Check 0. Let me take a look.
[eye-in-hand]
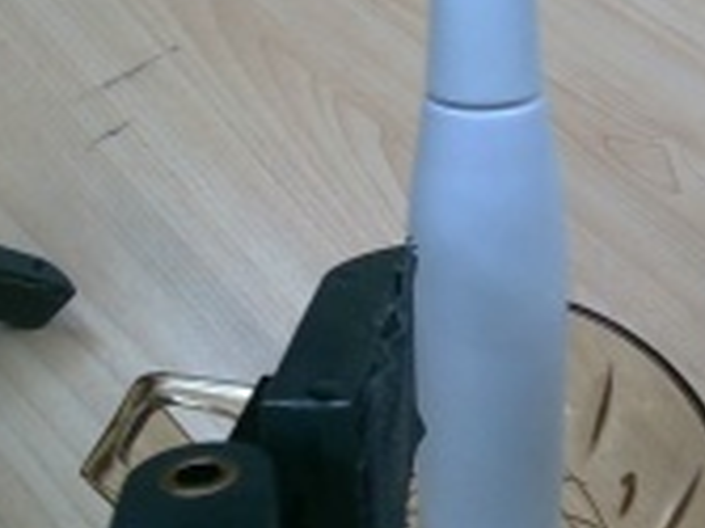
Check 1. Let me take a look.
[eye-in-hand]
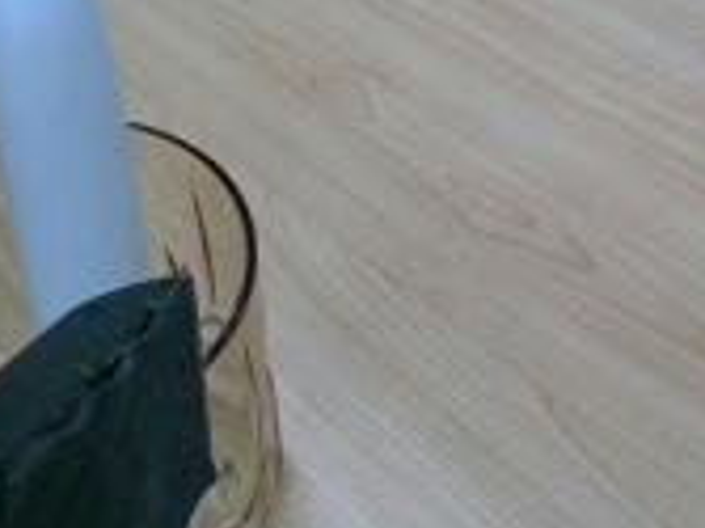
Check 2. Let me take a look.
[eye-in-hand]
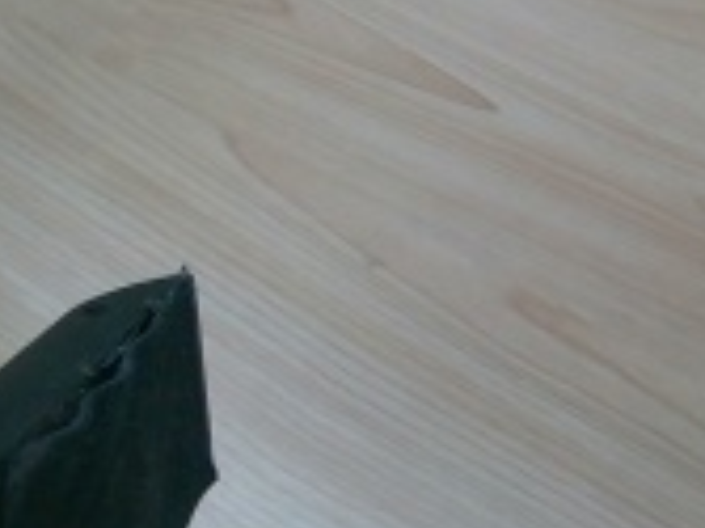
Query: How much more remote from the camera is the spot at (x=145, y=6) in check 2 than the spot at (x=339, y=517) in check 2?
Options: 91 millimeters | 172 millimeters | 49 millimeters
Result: 91 millimeters
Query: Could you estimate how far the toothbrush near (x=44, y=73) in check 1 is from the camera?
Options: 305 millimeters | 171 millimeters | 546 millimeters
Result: 171 millimeters
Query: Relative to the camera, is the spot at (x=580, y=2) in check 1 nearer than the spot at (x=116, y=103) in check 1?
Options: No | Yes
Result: No
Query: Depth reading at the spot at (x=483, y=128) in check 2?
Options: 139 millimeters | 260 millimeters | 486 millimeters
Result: 260 millimeters
